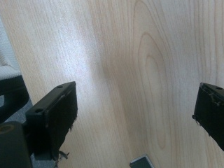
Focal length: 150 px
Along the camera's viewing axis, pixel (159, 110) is 157 mm out.
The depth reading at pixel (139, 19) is 139 mm.
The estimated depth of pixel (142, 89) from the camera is 153 mm.
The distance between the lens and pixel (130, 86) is 153 mm.
